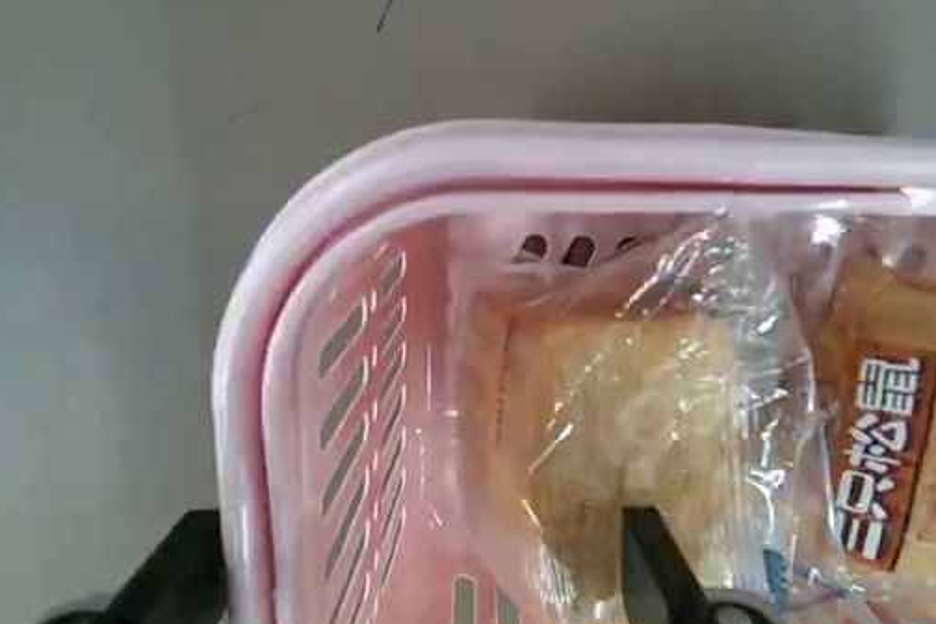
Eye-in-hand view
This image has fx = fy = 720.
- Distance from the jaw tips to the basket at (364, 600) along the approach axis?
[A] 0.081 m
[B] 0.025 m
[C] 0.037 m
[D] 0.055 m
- [D] 0.055 m
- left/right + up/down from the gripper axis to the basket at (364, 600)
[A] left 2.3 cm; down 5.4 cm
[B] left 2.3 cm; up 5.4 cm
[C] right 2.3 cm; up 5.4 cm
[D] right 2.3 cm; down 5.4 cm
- [A] left 2.3 cm; down 5.4 cm
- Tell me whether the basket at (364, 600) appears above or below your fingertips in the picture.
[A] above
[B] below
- [B] below
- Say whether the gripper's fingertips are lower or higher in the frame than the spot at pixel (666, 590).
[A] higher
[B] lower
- [A] higher
